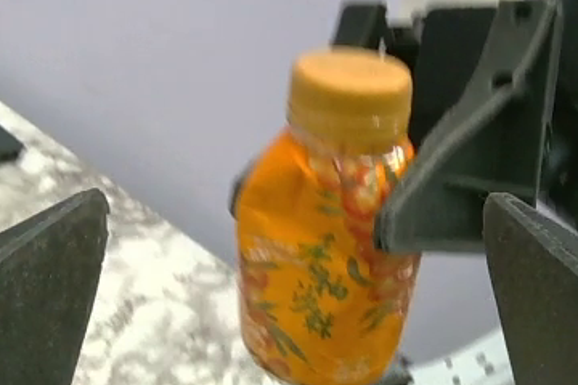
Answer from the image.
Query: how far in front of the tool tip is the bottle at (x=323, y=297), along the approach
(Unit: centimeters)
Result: 0.8 cm.
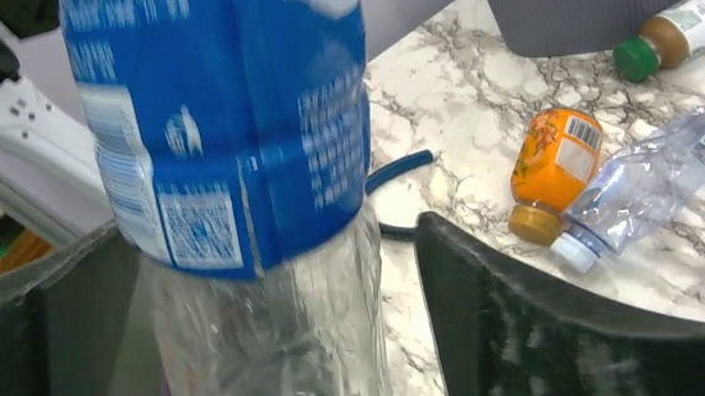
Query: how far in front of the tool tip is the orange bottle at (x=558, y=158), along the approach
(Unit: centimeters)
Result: 19.2 cm.
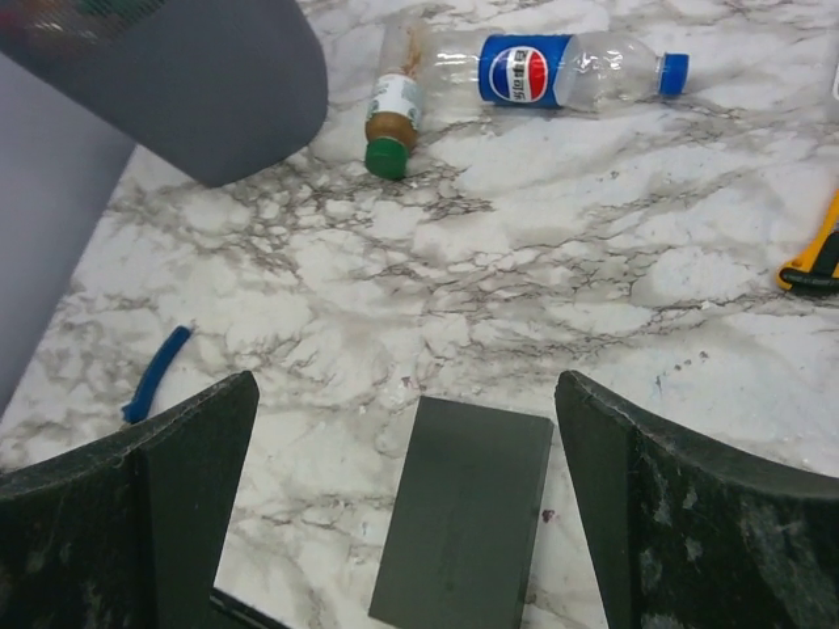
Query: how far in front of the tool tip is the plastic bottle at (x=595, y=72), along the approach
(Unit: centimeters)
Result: 36.5 cm.
